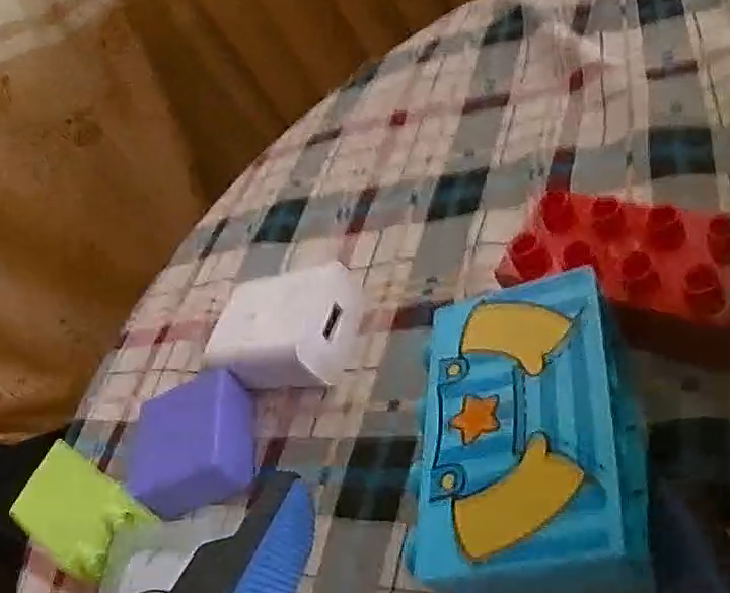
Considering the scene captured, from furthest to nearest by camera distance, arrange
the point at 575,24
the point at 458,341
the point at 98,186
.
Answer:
the point at 98,186 > the point at 575,24 > the point at 458,341

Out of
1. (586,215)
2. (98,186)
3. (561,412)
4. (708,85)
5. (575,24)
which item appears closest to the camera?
(561,412)

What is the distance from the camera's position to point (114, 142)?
105.2 centimetres

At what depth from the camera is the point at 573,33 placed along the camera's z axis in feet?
0.786

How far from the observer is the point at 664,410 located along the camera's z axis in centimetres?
12.4

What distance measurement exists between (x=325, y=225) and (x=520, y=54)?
0.372ft

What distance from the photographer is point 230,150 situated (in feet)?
4.033

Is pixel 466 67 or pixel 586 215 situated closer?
pixel 586 215

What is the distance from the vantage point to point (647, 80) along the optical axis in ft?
0.658

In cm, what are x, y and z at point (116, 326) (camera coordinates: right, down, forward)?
(-44.6, 4.9, 104.8)

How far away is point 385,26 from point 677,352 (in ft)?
2.409

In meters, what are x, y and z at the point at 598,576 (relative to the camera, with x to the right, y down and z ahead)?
(0.038, 0.047, 0.092)

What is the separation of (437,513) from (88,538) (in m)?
0.114

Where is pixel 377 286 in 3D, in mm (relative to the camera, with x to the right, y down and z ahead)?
(4, -3, 210)

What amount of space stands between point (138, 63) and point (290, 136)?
93.5 cm

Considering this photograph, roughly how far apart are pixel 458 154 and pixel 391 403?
0.352 feet

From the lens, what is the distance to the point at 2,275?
0.886 meters

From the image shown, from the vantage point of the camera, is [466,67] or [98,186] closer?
[466,67]

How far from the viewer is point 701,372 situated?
12.5 cm

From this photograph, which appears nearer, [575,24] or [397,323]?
[397,323]

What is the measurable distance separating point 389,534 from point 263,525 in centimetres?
5.8

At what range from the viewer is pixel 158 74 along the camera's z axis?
1.104 meters

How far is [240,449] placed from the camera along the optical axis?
0.186 m
